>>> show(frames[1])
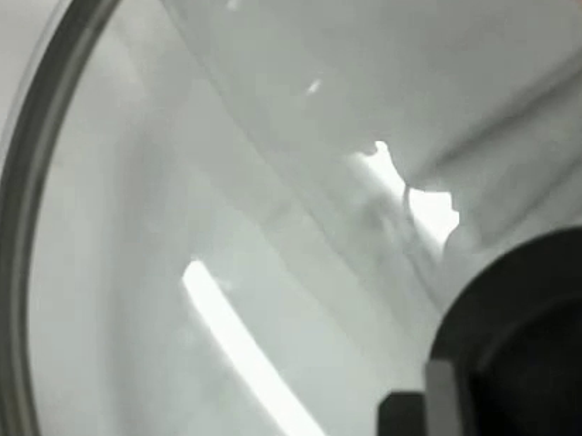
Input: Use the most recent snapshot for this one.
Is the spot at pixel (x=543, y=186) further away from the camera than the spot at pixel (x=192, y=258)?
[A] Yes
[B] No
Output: B
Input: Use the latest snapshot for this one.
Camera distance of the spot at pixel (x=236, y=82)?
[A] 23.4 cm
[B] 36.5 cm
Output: A
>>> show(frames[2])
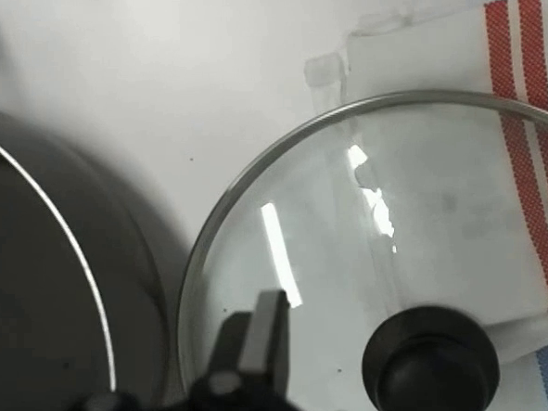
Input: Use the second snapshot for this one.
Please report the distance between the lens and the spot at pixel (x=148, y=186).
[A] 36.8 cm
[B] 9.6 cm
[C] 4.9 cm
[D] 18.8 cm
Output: A
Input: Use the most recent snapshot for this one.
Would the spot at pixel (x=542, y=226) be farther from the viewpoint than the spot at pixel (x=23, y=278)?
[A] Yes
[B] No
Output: B
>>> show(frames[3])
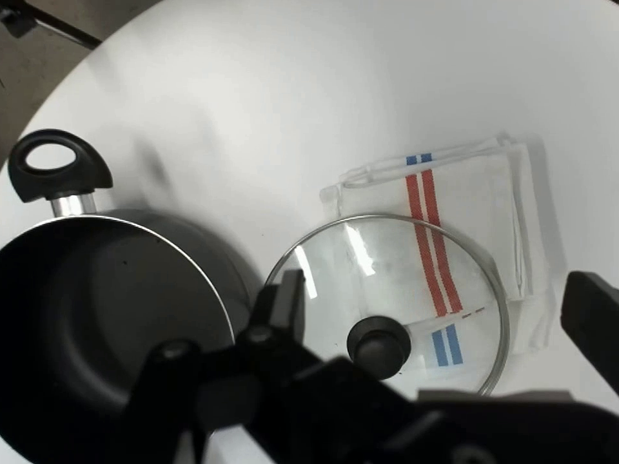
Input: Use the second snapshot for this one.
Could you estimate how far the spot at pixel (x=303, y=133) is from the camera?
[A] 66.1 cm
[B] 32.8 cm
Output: B
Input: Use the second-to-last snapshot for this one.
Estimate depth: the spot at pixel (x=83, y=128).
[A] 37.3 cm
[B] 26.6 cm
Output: A
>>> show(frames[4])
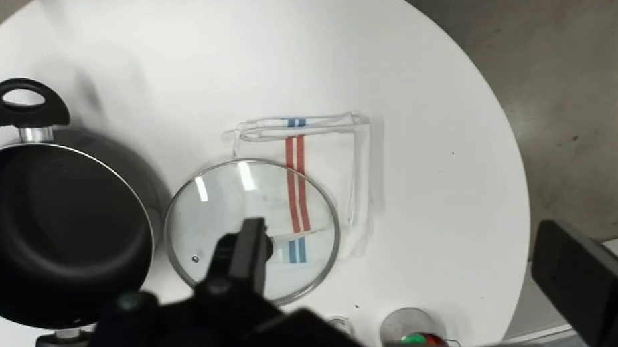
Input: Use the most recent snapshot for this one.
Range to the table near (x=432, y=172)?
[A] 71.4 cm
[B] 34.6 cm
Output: A
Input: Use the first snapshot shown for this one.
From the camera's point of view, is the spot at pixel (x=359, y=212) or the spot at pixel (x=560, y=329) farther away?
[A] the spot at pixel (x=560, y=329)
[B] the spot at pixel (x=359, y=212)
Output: B
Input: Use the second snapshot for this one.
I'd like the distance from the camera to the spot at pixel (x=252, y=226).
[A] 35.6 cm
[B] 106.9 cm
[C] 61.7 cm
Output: A
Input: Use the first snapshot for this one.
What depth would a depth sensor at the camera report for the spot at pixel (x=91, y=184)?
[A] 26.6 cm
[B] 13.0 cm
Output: A
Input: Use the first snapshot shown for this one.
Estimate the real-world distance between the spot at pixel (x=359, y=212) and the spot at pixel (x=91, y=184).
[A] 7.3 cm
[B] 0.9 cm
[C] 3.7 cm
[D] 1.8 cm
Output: A
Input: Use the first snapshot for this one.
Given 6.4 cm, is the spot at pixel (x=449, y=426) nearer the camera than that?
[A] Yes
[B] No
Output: B
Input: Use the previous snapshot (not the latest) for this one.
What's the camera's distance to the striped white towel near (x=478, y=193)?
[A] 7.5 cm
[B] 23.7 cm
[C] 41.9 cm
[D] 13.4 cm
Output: C
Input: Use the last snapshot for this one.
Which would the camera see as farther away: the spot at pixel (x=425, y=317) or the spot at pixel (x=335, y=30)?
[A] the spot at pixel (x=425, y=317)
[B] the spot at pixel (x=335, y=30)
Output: A
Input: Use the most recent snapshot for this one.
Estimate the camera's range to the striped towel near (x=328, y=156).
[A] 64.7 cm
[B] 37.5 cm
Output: A
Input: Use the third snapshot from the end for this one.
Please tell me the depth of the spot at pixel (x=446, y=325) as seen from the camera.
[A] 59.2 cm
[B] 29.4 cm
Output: B
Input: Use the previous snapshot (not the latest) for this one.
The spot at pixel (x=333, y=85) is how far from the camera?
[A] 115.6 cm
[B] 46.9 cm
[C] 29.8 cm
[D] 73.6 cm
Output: B
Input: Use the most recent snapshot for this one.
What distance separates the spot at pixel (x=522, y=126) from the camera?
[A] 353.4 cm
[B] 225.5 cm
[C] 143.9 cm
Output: C
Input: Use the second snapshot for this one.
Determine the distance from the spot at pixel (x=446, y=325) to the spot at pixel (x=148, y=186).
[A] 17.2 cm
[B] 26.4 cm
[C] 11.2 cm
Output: A
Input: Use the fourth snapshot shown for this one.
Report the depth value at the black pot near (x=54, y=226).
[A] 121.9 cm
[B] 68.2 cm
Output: B
